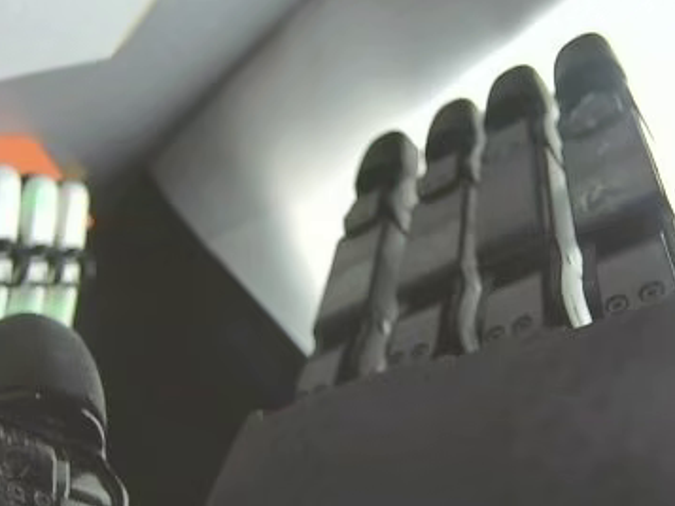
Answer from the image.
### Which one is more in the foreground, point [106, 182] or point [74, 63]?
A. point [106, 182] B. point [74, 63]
B.

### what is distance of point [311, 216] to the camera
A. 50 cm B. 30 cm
A.

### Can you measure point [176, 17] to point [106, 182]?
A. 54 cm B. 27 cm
B.

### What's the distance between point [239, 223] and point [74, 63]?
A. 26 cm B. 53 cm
A.

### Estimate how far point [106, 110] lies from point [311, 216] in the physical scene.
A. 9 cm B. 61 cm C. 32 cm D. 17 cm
D.

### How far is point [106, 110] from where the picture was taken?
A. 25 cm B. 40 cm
B.

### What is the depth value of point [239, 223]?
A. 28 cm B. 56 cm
B.

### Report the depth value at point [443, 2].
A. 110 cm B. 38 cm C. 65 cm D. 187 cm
B.

